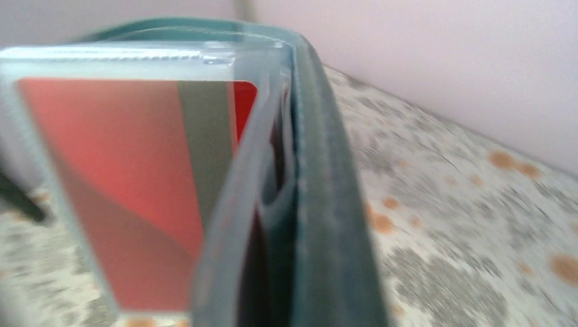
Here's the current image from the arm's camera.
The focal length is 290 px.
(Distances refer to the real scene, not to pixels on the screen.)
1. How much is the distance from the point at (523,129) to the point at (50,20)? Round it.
~77 cm
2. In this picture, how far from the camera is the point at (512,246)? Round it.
~40 cm
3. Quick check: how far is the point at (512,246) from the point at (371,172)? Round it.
~22 cm
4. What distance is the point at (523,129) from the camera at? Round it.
~47 cm
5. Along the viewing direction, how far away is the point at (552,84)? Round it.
~40 cm
